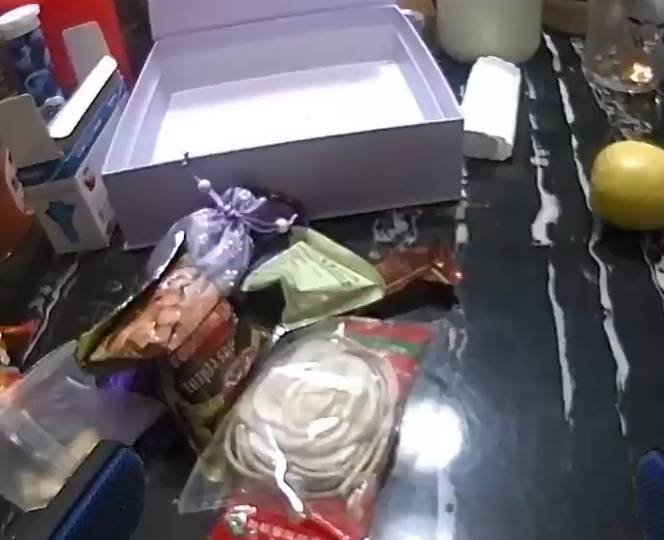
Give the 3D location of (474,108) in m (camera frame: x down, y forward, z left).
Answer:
(-0.118, 0.414, -0.102)

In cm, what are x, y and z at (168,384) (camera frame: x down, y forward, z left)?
(4.8, 24.3, 7.0)

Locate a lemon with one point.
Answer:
[636, 186]

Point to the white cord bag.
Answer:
(307, 433)

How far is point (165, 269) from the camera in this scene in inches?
10.38

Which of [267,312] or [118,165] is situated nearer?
[267,312]

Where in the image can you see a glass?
(631,26)

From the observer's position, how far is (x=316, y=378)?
0.250 meters

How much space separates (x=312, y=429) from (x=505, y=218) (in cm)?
19.2

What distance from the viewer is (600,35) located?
444 mm

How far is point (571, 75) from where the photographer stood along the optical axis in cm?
48.8

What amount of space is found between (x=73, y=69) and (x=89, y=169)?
4.23 inches

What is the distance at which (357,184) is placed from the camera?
0.357 meters

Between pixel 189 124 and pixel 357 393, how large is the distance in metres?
0.315

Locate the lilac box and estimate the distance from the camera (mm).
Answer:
[287, 113], 469 mm

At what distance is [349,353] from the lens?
26.4cm

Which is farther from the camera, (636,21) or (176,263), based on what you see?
(636,21)

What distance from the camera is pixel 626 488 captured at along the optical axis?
219 mm

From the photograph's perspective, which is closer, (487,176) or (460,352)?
(460,352)

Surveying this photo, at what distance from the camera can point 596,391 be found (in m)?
0.258

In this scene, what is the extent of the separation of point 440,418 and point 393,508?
49mm
